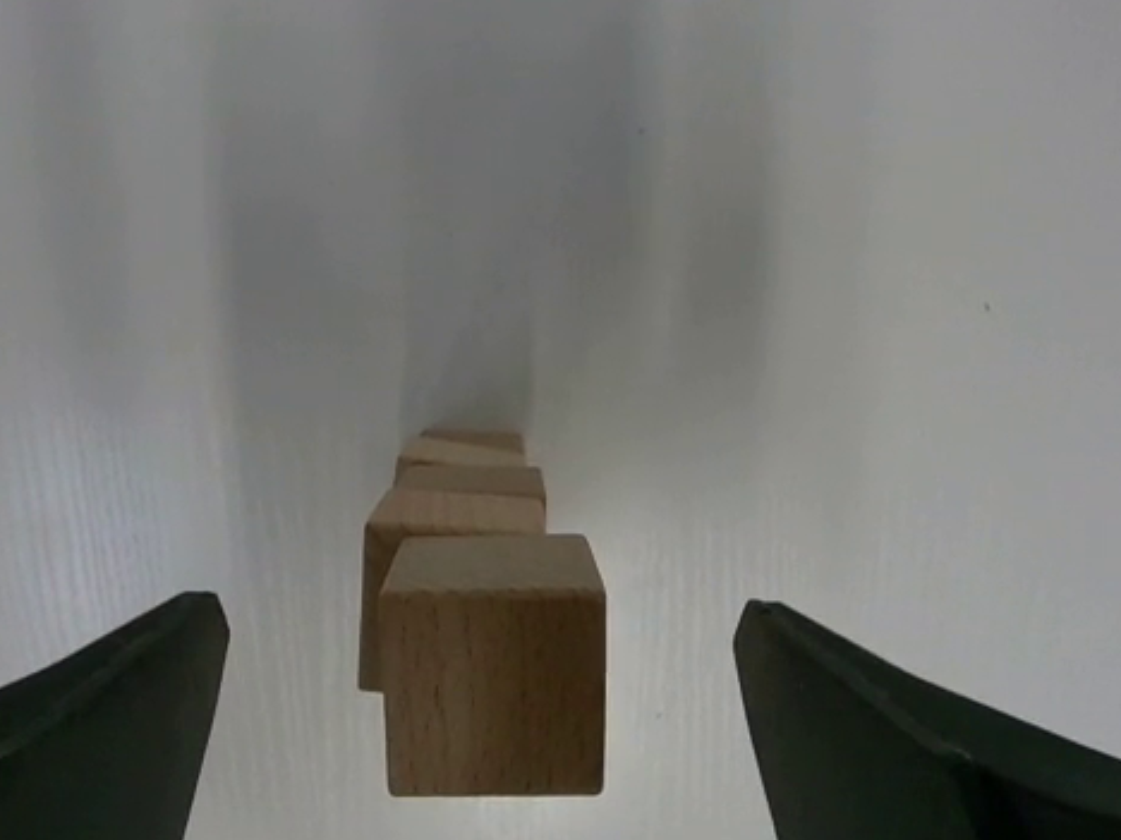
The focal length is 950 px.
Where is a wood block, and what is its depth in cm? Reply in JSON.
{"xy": [489, 618], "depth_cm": 13.8}
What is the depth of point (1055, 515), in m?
0.268
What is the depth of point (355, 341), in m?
0.261
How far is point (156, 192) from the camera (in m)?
0.253
